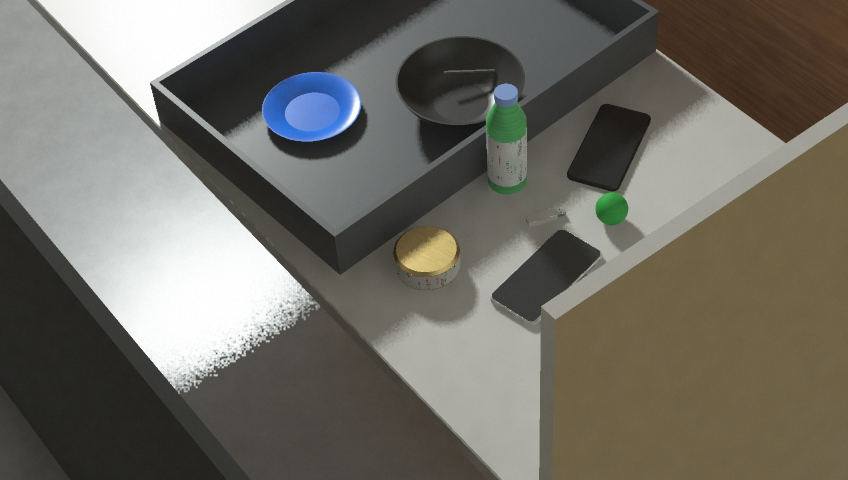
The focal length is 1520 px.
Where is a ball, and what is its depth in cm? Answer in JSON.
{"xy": [611, 208], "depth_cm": 195.5}
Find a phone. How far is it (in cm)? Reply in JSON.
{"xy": [609, 147], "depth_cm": 206.8}
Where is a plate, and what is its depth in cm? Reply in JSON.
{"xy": [311, 106], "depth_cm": 215.3}
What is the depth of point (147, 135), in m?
3.41
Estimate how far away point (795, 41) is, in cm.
215.1
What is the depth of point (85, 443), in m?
2.40
